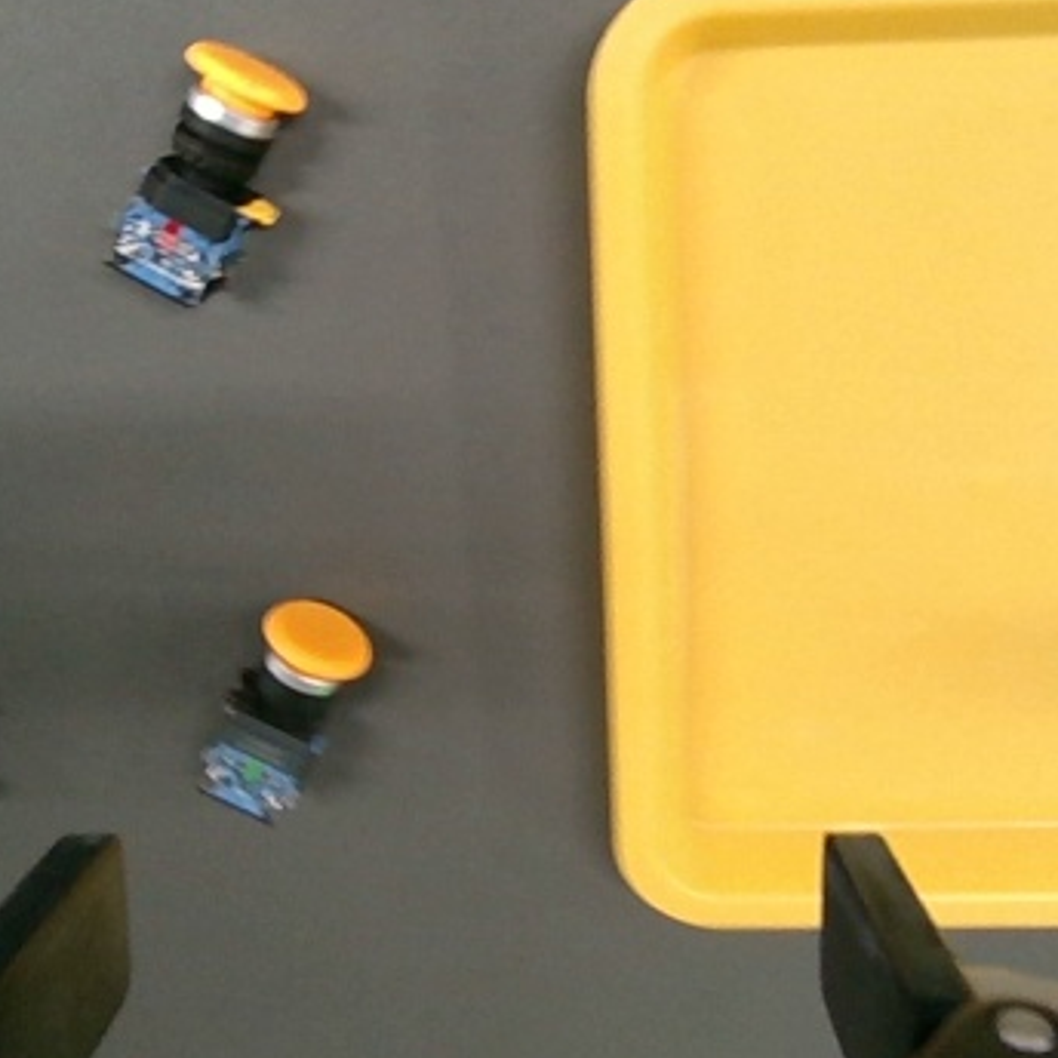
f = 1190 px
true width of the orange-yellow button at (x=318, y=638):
1.4 inches
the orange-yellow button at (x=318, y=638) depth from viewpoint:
16.9 inches
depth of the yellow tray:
15.4 inches
